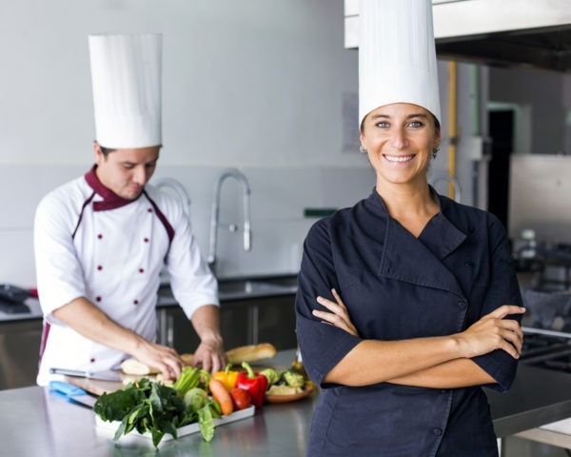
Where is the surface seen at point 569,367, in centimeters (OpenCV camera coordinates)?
(79, 39, 264)

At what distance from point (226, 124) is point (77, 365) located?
7.29 feet

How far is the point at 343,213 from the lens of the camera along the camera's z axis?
71.9 inches

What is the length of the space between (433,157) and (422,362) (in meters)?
0.41

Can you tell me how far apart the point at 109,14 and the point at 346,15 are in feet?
6.55

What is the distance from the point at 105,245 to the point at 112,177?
20 centimetres

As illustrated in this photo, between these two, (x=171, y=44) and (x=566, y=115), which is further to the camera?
(x=566, y=115)

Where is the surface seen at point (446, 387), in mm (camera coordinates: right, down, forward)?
(290, 285, 1700)

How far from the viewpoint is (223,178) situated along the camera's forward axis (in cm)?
451

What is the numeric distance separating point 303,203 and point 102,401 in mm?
3113

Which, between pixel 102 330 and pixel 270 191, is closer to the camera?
pixel 102 330

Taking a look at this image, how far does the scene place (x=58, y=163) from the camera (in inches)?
162

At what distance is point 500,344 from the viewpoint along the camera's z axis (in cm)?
171

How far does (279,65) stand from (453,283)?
3346 millimetres

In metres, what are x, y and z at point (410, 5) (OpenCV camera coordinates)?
(0.24, -0.44, 1.85)

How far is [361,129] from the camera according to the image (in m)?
1.85

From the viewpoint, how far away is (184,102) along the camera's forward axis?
4539 millimetres

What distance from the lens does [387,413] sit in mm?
1696

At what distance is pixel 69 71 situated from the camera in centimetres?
413

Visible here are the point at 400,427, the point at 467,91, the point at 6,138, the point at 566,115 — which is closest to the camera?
the point at 400,427

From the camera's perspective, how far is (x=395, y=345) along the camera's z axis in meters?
1.67

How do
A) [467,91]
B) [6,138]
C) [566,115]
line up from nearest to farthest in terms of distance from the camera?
[6,138]
[467,91]
[566,115]

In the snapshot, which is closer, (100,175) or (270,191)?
(100,175)
